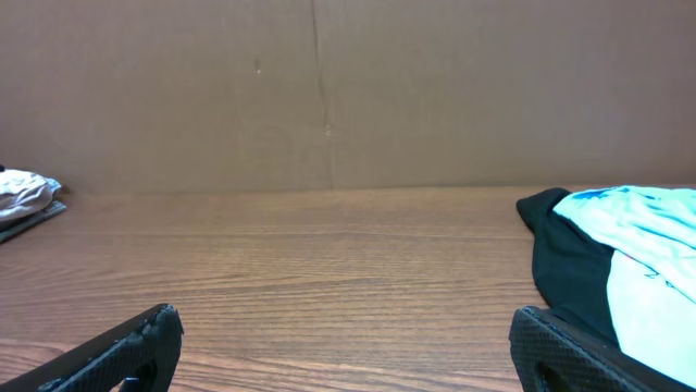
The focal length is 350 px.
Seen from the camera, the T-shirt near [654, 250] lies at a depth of 374 mm.
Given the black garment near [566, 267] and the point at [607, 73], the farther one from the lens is the point at [607, 73].
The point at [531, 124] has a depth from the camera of 559 mm.
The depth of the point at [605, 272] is 356 mm.
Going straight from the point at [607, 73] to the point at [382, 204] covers 385 mm.
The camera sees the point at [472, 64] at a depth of 527 mm.
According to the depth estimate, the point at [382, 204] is 588 mm from the camera.
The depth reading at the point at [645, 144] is 553 mm.
